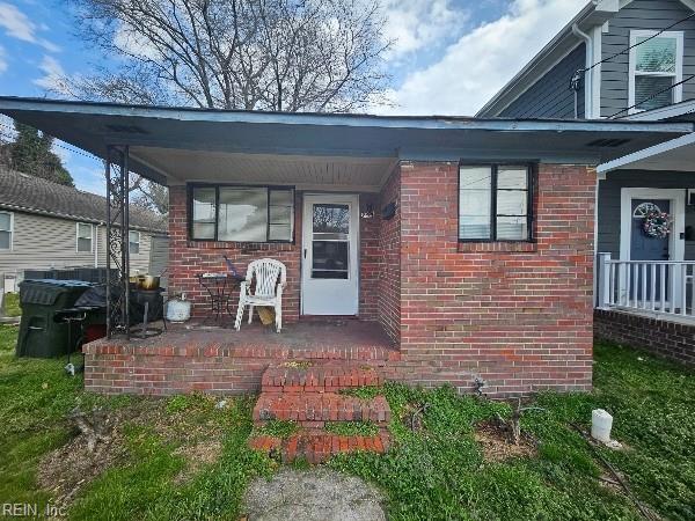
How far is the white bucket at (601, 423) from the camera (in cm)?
270.9
